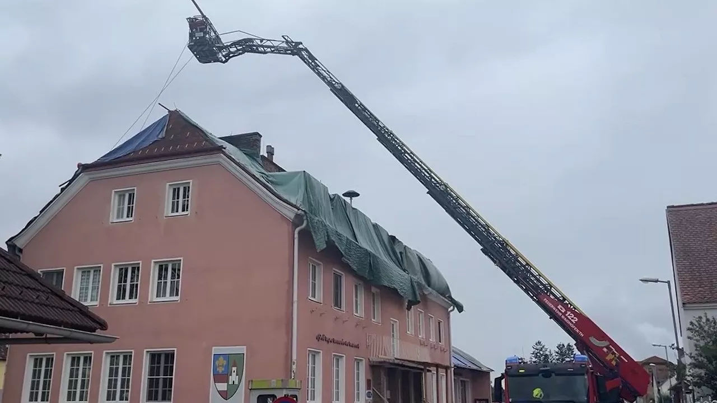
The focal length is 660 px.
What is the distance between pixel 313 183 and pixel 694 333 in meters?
14.6

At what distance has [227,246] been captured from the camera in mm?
19984

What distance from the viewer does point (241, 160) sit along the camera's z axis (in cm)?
2197

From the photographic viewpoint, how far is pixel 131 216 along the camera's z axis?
2158cm

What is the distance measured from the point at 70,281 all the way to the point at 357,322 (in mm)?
9695

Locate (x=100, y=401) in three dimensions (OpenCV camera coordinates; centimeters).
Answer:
(-769, 595, 1958)

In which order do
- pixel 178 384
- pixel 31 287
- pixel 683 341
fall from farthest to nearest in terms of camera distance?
pixel 683 341, pixel 178 384, pixel 31 287

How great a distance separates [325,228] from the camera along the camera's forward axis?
67.4ft

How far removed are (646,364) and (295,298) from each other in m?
22.6

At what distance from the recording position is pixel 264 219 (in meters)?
19.9

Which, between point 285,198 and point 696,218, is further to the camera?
point 696,218

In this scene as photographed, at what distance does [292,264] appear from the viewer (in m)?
19.1

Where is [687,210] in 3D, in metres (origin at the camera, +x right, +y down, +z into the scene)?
(15.67, 0.44, 31.33)

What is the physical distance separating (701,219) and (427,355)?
14.2 metres

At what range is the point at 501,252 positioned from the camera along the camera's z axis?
77.8 feet

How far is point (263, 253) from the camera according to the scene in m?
19.5

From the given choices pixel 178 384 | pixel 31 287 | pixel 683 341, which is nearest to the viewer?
pixel 31 287

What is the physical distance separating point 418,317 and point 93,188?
1574 centimetres

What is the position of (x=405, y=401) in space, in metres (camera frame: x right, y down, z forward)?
(1.87, 7.99, 26.28)

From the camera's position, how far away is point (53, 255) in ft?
72.3

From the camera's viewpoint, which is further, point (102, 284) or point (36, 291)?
point (102, 284)

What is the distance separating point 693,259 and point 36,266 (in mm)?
25967

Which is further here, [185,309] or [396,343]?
[396,343]
